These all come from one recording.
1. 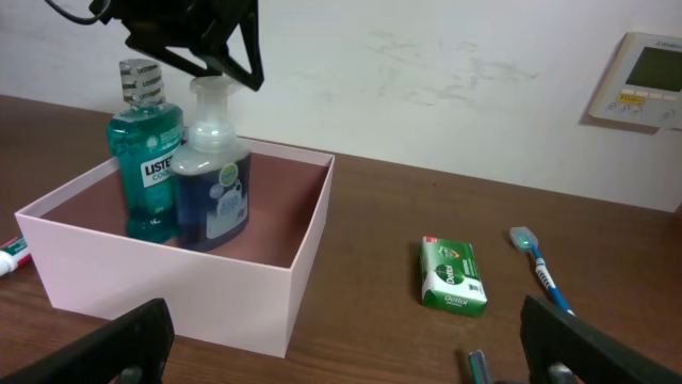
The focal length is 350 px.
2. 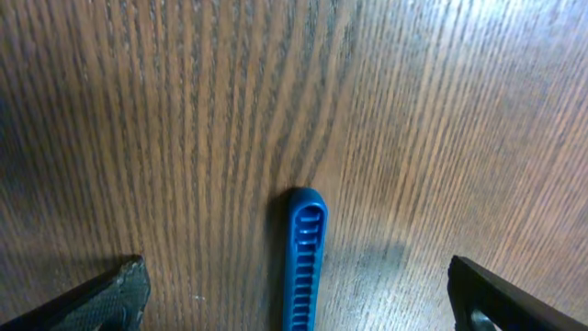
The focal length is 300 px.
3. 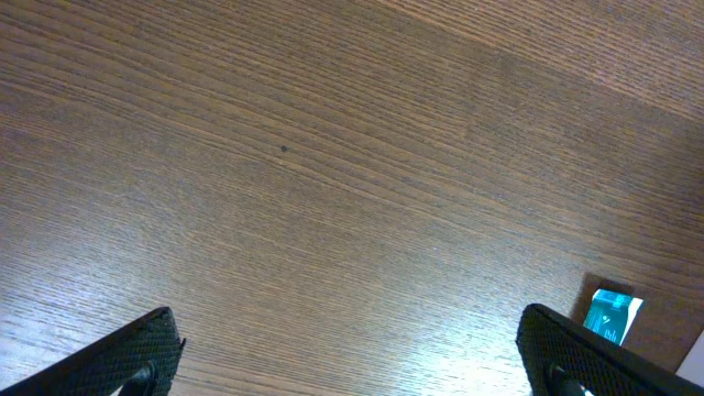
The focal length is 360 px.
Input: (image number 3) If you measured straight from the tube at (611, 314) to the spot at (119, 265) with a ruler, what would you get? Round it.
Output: 32 centimetres.
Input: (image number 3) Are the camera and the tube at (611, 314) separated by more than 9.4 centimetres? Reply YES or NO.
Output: YES.
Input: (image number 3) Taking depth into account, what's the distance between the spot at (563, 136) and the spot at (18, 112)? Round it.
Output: 32 centimetres.
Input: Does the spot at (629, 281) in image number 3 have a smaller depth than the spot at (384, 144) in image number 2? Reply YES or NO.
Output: NO.
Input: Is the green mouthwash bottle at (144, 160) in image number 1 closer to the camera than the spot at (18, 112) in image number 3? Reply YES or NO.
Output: NO.
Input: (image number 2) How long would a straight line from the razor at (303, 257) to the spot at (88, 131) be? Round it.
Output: 7 centimetres.
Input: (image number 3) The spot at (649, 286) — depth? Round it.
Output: 24 centimetres.
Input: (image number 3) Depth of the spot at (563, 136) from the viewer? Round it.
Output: 21 centimetres.
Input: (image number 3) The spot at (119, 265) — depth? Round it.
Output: 22 centimetres.
